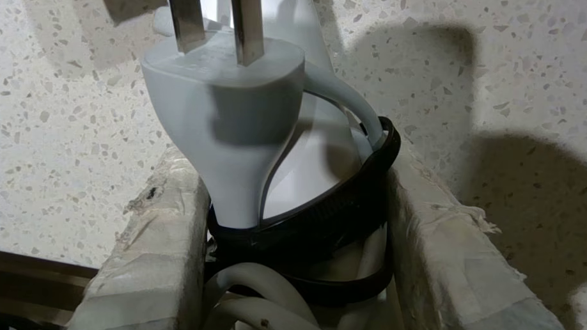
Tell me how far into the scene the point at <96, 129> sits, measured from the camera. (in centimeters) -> 19 cm
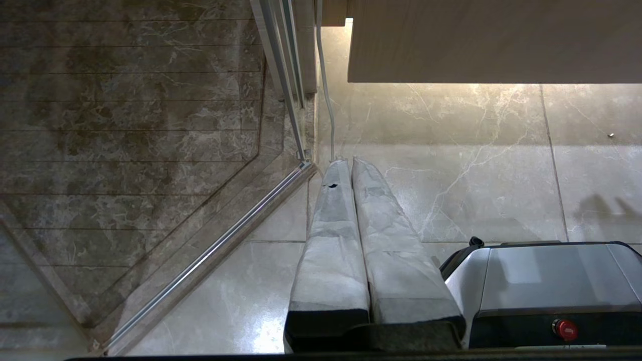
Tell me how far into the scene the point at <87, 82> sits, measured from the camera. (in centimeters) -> 83 cm
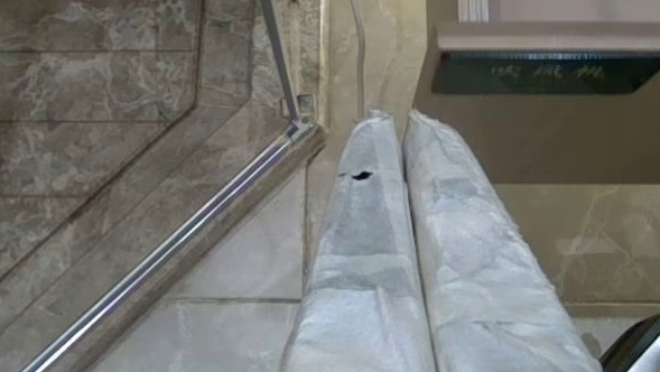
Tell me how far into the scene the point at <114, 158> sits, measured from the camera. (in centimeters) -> 76 cm
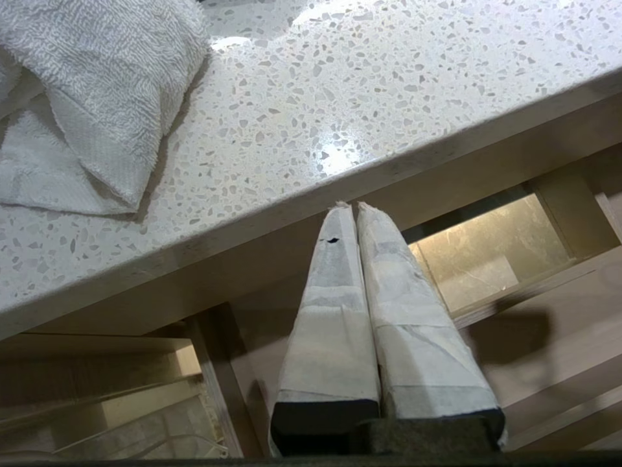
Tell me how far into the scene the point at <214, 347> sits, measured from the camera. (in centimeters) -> 66 cm
